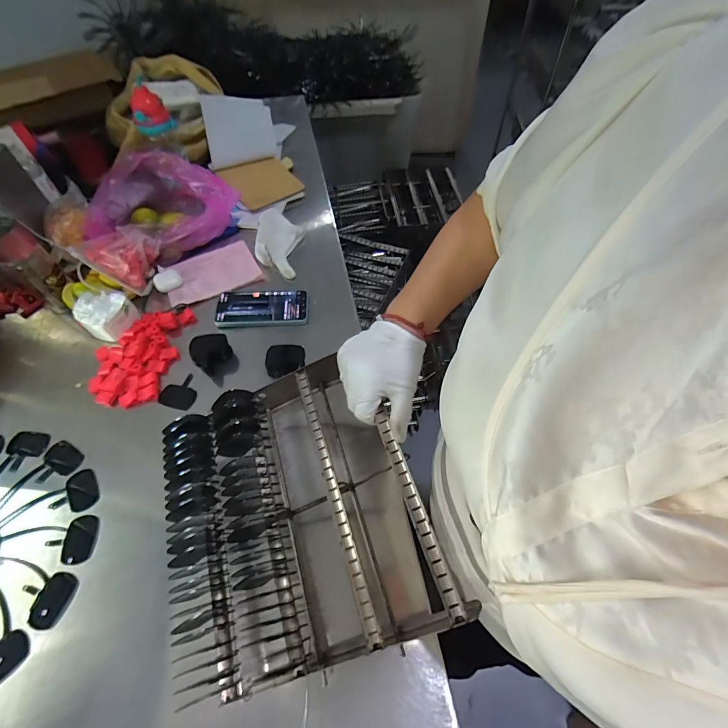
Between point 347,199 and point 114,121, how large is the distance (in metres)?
0.70

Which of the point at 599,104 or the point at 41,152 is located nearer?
the point at 599,104

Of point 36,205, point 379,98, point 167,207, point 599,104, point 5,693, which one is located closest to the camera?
point 599,104

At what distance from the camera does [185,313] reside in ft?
2.19

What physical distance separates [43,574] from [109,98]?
90.6 cm

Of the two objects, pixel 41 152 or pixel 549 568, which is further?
pixel 41 152

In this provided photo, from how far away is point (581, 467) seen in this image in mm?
220

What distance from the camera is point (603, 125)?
0.20m

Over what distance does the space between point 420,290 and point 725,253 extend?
0.31 m

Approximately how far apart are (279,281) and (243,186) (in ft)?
0.99

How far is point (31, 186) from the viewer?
0.72 meters

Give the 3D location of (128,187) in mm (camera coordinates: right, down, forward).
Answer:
(-496, -372, 805)

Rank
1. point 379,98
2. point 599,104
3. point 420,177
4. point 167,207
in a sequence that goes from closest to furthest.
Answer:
1. point 599,104
2. point 167,207
3. point 379,98
4. point 420,177

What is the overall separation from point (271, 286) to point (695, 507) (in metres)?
0.71

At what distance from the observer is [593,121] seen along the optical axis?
204 mm

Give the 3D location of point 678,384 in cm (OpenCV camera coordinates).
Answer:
(15.2, 1.0, 18.4)

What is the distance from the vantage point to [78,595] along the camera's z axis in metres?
0.46

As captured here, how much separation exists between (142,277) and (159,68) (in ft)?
1.88

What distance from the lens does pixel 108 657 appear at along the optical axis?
433mm

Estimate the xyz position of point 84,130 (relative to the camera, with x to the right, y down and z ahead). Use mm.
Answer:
(-600, -502, 820)

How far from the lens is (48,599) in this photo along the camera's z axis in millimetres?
530

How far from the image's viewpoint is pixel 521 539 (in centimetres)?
23.0

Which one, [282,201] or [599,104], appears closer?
[599,104]
